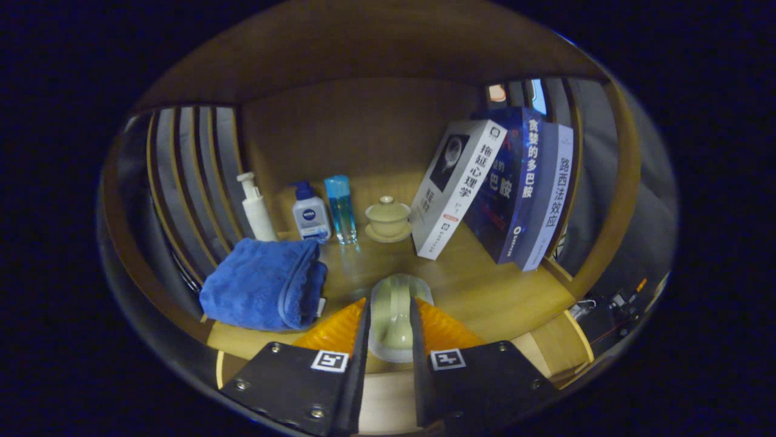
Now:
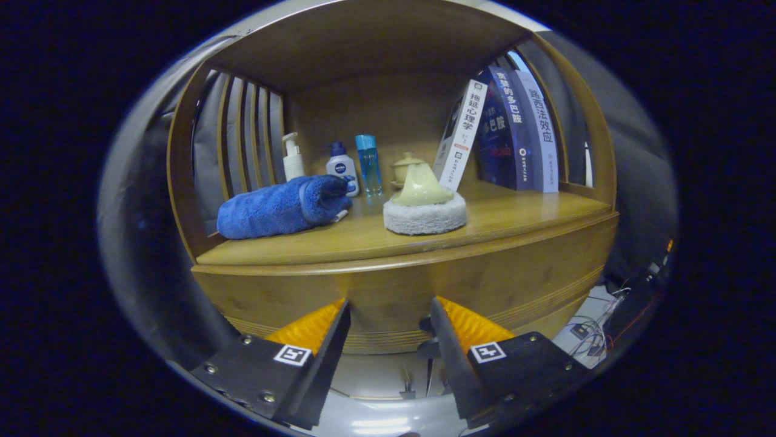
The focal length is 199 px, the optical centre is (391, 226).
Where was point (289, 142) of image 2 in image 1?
[246, 182]
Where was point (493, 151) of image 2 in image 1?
[485, 208]
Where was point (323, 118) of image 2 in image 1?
[286, 138]
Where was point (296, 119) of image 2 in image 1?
[253, 136]
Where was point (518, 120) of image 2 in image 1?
[527, 194]
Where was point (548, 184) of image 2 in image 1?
[530, 264]
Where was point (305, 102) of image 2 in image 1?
[265, 114]
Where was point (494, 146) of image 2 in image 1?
[487, 204]
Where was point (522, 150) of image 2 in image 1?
[518, 229]
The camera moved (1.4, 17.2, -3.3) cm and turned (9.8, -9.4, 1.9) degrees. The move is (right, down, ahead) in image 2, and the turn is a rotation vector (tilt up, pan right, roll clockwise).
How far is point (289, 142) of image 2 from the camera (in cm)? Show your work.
Same point in image 1: (246, 182)
Lens distortion: too large to triangulate
Depth by eye ≈ 33.7 cm
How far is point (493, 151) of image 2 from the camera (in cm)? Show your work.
Same point in image 1: (485, 208)
Lens distortion: too large to triangulate
Depth by eye ≈ 31.9 cm
